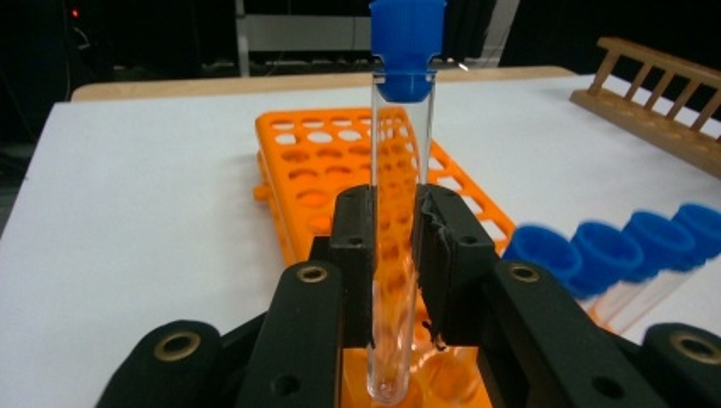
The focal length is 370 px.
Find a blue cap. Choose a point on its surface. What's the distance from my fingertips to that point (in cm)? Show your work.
Where the fingertips would meet: pixel (391, 229), depth ≈ 11.4 cm
Blue cap: pixel (407, 21), depth ≈ 6.8 cm
Ahead = object depth − fingertip depth = 6.8 − 11.4 = -4.6 cm
Right of the fingertips ≈ -0.1 cm
Down from the fingertips ≈ -4.2 cm
Straight-line distance = √(ahead² + right² + down²) = √((-4.6)² + (-0.1)² + (-4.2)²) = 6.2 cm
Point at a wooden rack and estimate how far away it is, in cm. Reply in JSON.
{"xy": [694, 147], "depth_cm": 41.5}
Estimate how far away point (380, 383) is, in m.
0.098
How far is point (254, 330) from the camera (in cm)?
7.2
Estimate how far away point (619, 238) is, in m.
0.099
